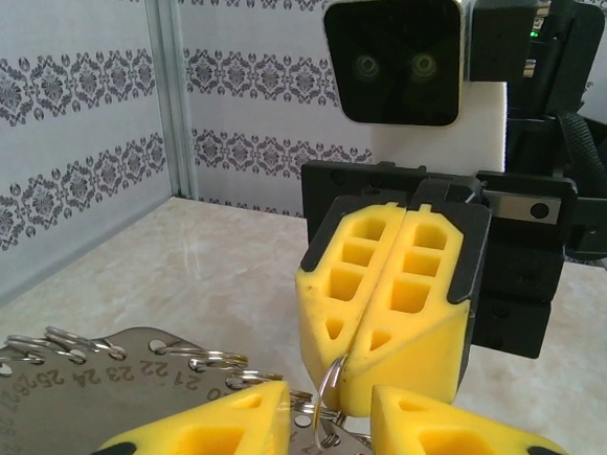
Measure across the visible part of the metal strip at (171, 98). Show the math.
Physical span ≈ 4.6 cm
Endpoints: (159, 100), (186, 97)
Apparent span = √((186 - 159)² + (100 - 97)²) = 27 px
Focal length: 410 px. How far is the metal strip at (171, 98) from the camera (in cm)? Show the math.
Depth = focal length × physical span / apparent span = 410 × 4.6 / 27 = 69.9 cm
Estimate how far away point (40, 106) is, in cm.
50.1
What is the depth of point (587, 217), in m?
0.208
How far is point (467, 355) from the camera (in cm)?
12.7
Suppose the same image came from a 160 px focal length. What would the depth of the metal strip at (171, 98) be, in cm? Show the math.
Depth = focal length × physical span / apparent span = 160 × 4.6 / 27 = 27.3 cm
